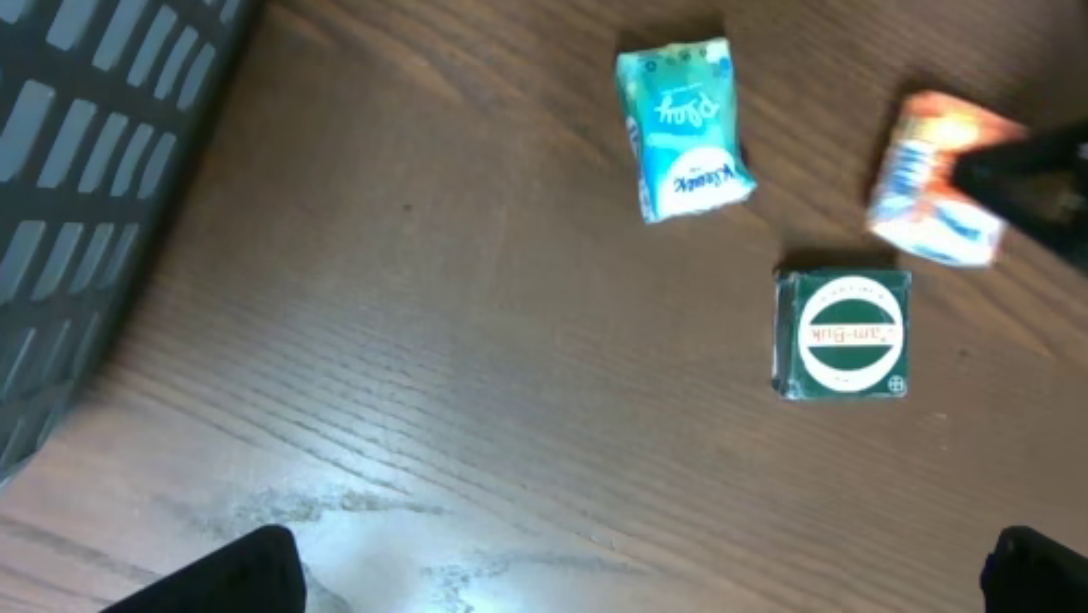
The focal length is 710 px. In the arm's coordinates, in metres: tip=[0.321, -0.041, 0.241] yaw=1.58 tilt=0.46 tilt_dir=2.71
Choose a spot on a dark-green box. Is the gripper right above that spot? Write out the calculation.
Dark-green box: pixel (842, 306)
Where the gripper would land: (527, 367)
Error right in the picture ≈ 0.148 m
Error up in the picture ≈ 0.030 m
Picture right, in the arm's axes = (cos(yaw), sin(yaw)) = (cos(1.58), sin(1.58)) = (-0.009, 1.000)
Picture up, in the arm's axes = (-sin(yaw), cos(yaw)) = (-1.000, -0.009)
Move = error right * picture right + error up * picture up = 0.148 * (-0.009, 1.000) + 0.030 * (-1.000, -0.009) = (-0.031, 0.148) m
New position = tip + move = (0.321, -0.041) + (-0.031, 0.148) = (0.290, 0.107) m
Length of the move = sqrt((-0.031)^2 + 0.148^2) = 0.151 m
Lined up (within 0.02 m)? 0.151 >= 0.02, so no
